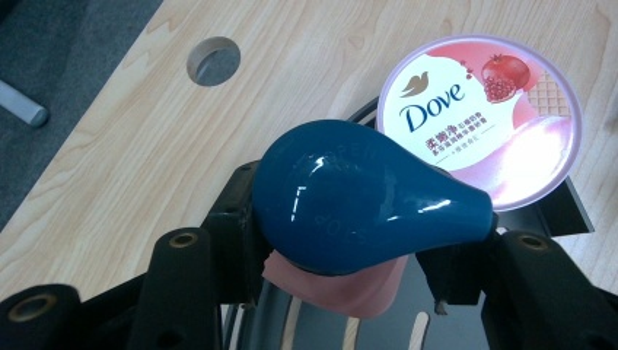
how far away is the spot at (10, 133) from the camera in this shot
42 in.
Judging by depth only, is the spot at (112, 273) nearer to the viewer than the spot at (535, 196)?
No.
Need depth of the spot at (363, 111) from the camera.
8 in.
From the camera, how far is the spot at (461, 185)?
3 in.
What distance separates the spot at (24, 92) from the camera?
43 in.
